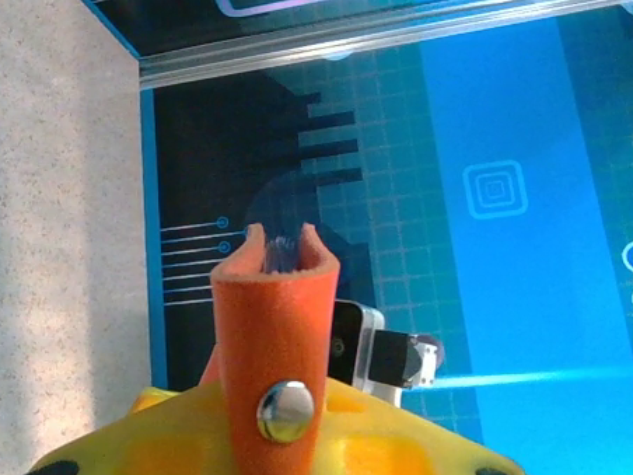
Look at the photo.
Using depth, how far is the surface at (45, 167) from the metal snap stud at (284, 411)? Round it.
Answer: Going straight from the surface at (45, 167) to the metal snap stud at (284, 411) covers 0.52 metres.
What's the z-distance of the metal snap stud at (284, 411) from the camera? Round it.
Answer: Seen from the camera, the metal snap stud at (284, 411) lies at a depth of 0.06 metres.
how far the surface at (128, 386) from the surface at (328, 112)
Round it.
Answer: Going straight from the surface at (128, 386) to the surface at (328, 112) covers 0.47 metres.
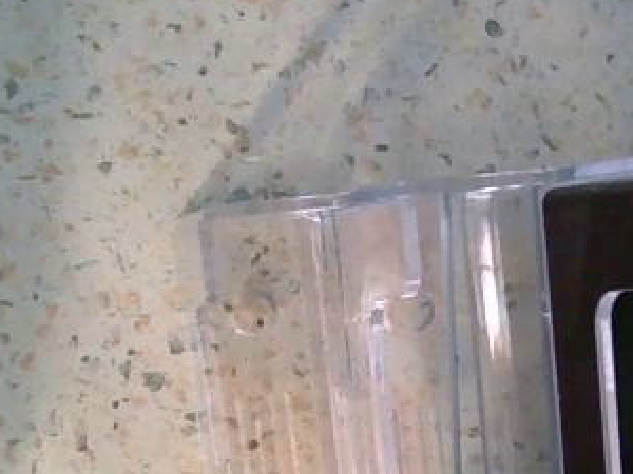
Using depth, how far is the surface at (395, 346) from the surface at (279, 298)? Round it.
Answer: Going straight from the surface at (395, 346) to the surface at (279, 298) covers 0.02 metres.
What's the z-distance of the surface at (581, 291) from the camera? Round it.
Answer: Seen from the camera, the surface at (581, 291) lies at a depth of 0.10 metres.
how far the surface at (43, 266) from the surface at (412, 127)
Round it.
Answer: Going straight from the surface at (43, 266) to the surface at (412, 127) covers 0.07 metres.
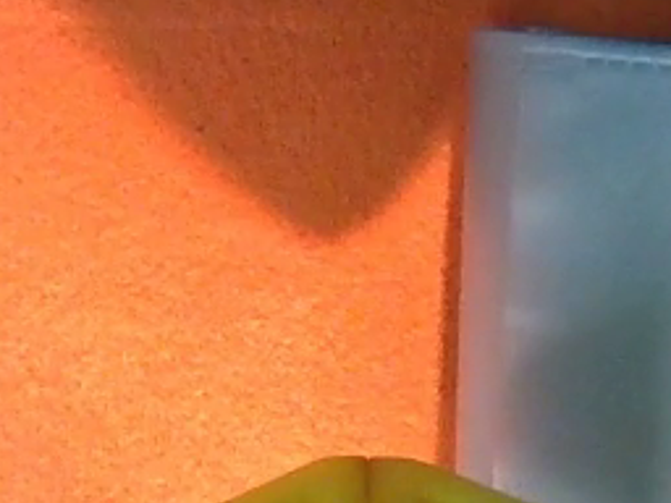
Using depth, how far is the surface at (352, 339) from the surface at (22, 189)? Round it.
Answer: Going straight from the surface at (352, 339) to the surface at (22, 189) covers 0.04 metres.
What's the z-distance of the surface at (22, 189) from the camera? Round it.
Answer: Seen from the camera, the surface at (22, 189) lies at a depth of 0.11 metres.
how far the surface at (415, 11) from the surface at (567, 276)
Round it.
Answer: Going straight from the surface at (415, 11) to the surface at (567, 276) covers 0.03 metres.
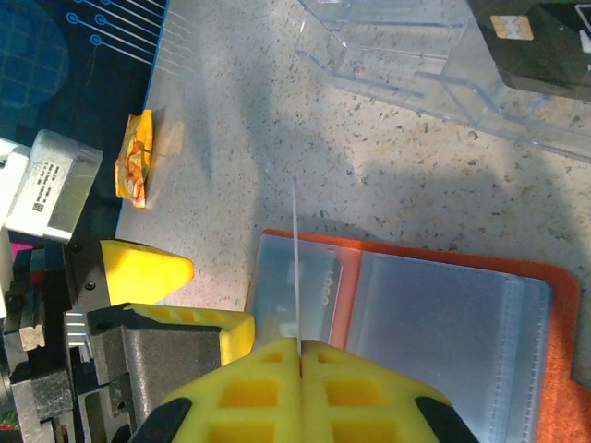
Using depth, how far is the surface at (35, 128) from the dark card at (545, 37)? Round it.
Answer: Going straight from the surface at (35, 128) to the dark card at (545, 37) covers 0.71 metres.
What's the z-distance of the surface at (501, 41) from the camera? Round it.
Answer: Seen from the camera, the surface at (501, 41) lies at a depth of 0.11 metres.
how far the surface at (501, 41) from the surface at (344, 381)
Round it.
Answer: Going straight from the surface at (501, 41) to the surface at (344, 381) covers 0.10 metres.
